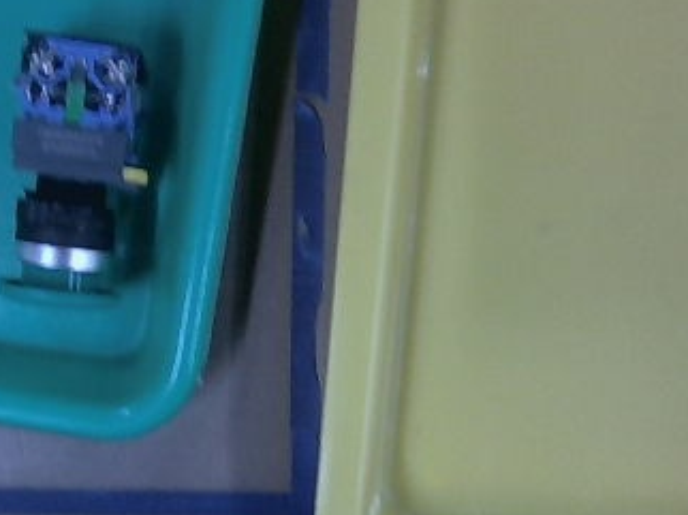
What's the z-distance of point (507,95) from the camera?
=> 31.6 centimetres
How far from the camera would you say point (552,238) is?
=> 32.2 centimetres
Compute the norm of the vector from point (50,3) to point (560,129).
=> 16.1 centimetres
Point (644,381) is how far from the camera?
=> 32.9 centimetres
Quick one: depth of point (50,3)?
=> 30.3 centimetres
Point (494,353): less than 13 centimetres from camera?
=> no
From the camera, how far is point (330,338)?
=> 29.2 centimetres
